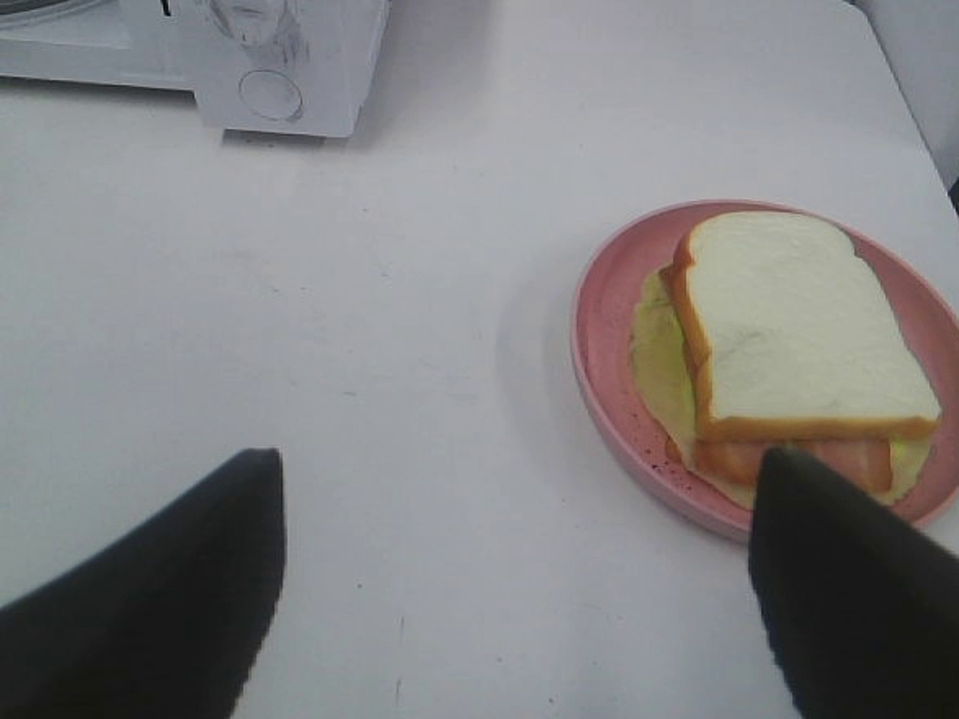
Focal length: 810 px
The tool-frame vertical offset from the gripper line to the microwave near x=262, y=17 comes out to 5.5 centimetres up.
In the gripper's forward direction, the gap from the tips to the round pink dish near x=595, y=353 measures 28.6 centimetres.
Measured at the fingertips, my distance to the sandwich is 30.1 centimetres.
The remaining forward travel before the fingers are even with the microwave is 35.9 centimetres.
